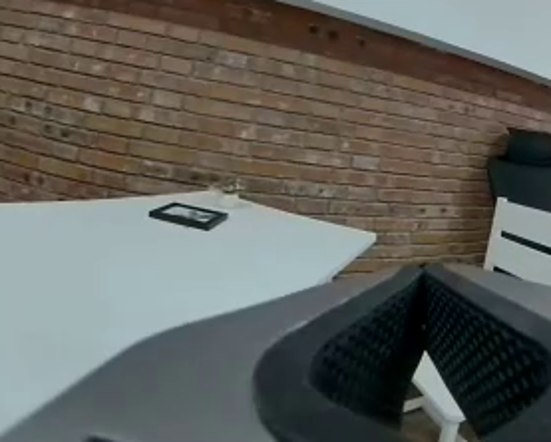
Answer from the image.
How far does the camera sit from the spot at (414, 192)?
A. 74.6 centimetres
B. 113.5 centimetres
B. 113.5 centimetres
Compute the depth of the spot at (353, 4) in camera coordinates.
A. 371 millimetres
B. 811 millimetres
B. 811 millimetres
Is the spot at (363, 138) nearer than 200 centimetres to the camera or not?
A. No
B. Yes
B. Yes
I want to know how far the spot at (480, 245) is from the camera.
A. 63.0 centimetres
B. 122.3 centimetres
B. 122.3 centimetres
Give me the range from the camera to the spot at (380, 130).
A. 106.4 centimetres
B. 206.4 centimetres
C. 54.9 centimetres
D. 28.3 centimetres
A. 106.4 centimetres
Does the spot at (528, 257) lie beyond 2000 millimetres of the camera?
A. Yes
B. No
B. No
